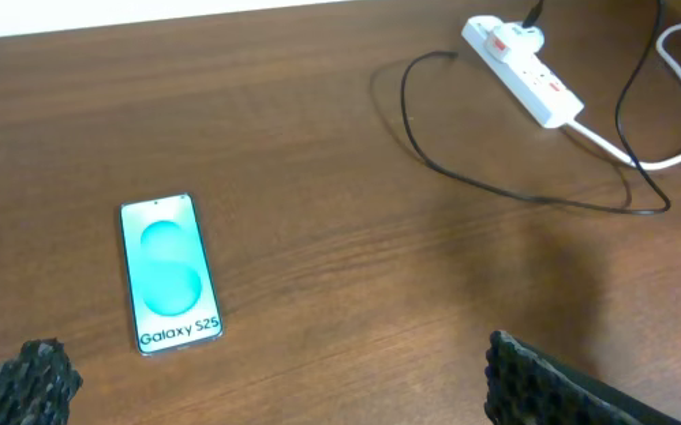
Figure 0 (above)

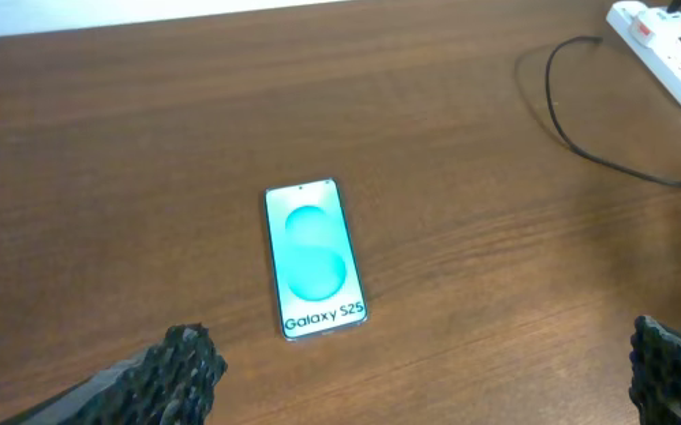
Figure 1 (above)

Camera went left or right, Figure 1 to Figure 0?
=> Right.
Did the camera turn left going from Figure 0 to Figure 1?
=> Yes.
